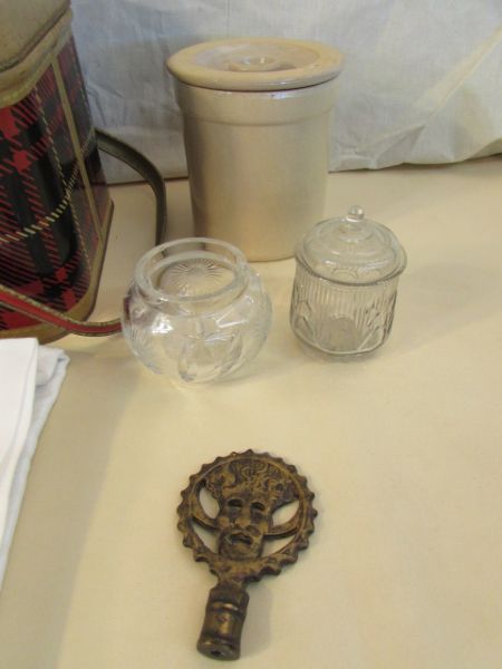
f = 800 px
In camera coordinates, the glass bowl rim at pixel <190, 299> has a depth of 56 centimetres.
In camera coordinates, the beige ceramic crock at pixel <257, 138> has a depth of 66 centimetres.
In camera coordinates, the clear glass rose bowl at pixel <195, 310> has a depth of 58 centimetres.
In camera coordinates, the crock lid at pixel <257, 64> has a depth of 66 centimetres.
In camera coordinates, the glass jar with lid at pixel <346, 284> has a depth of 59 centimetres.
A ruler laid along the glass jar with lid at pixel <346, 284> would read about 11 centimetres.
